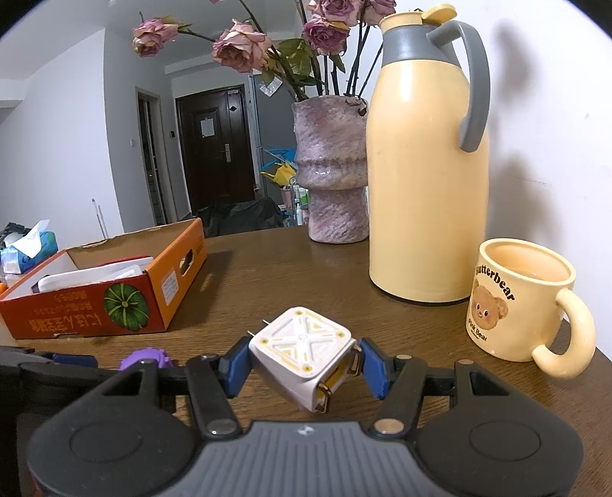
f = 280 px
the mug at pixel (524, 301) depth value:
6.3 in
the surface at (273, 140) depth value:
106.0 in
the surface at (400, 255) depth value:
10.9 in
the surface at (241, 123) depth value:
158.7 in
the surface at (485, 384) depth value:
2.9 in
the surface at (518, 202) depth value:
12.5 in
